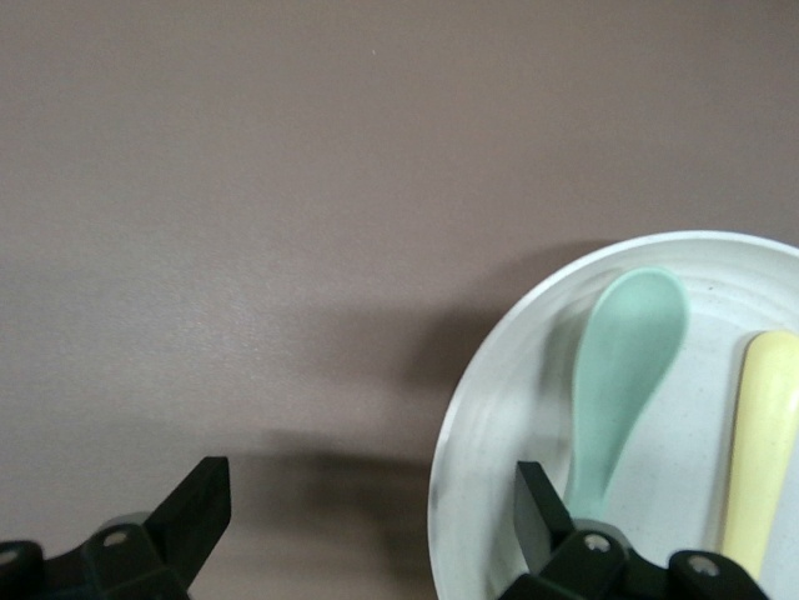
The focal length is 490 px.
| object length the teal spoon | 8.3 centimetres |
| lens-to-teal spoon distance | 18.5 centimetres |
